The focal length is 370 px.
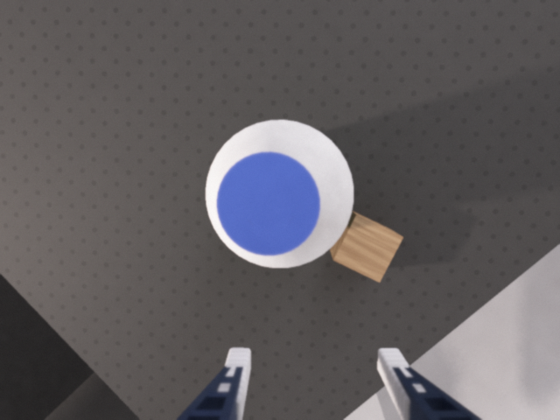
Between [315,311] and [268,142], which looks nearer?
[268,142]

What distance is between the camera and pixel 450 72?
9.65 inches

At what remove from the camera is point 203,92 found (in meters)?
0.257

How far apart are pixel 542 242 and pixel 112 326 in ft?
1.024

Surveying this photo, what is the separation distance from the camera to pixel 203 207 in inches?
10.41

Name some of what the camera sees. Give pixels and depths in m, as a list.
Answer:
- bottle (279, 193): 0.105 m
- cube (366, 247): 0.228 m

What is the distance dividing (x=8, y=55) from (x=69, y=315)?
19.3 cm

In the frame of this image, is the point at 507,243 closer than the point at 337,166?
No

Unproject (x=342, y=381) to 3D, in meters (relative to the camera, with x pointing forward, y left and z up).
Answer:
(0.270, -0.046, -0.126)

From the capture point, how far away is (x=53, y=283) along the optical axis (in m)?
0.277

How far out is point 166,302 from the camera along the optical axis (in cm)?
27.3

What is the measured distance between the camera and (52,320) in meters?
0.280

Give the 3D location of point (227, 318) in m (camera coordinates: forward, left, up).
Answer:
(0.271, 0.039, -0.080)

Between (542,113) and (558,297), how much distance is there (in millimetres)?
642

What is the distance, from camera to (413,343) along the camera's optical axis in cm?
26.4

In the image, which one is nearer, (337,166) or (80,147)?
(337,166)

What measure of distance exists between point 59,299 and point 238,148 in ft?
0.736

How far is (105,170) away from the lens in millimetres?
267
